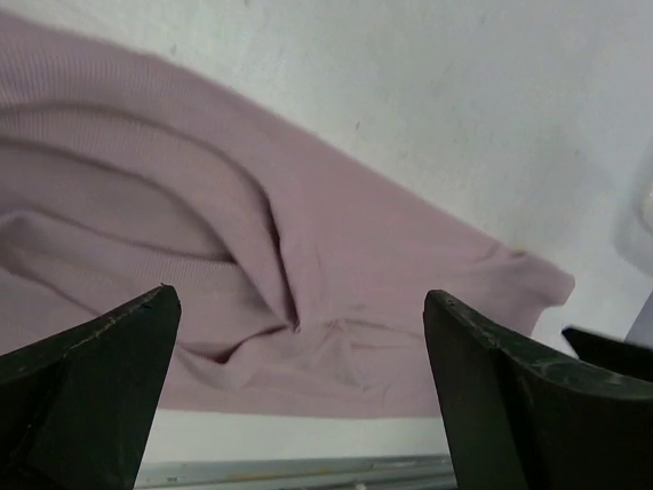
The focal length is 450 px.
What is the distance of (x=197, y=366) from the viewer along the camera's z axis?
0.265 m

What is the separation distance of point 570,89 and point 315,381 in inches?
12.69

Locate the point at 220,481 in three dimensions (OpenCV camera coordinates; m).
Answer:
(-0.079, 0.175, 0.326)

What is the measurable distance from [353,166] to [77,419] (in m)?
0.222

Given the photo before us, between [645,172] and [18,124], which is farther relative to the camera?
[645,172]

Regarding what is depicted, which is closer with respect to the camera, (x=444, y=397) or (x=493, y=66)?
(x=444, y=397)

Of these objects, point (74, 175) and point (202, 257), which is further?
point (202, 257)

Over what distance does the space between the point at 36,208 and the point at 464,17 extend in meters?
0.271

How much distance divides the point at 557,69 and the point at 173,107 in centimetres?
31.2

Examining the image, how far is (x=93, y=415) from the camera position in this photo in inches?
3.72

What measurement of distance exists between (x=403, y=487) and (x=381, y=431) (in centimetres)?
11.9

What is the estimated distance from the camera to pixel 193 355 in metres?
0.261

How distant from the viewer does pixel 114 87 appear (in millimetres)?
191

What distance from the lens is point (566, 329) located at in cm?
43.4

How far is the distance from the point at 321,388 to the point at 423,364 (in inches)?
4.57

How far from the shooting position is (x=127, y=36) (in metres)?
0.187

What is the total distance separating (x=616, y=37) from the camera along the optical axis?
0.397 meters

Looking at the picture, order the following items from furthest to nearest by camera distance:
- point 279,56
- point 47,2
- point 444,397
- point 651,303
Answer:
point 651,303 > point 279,56 > point 47,2 > point 444,397

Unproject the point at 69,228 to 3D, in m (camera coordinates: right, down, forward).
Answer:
(-0.118, -0.008, 0.201)

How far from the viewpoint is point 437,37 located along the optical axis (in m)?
0.283

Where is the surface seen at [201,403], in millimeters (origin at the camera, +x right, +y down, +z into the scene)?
(-79, 100, 280)

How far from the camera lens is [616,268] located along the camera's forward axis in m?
0.591

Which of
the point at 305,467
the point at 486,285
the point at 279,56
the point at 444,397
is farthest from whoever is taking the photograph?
the point at 486,285
